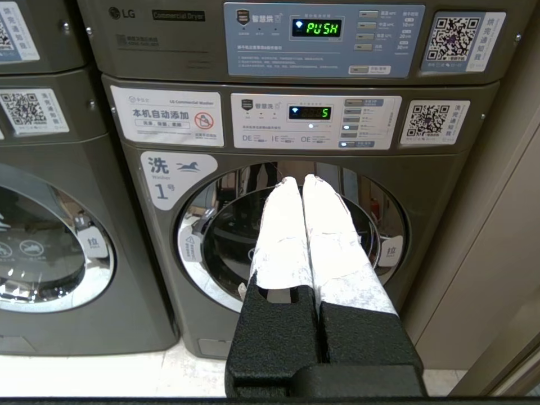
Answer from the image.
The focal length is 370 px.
In the robot's view, is the QR sticker narrower than 0.04 metres? Yes or no? No.
Horizontal direction for moving the display reading PUSH to the QR sticker? (left/right) Right.
Compared with the display reading PUSH, is the QR sticker down or up in the picture? Down.
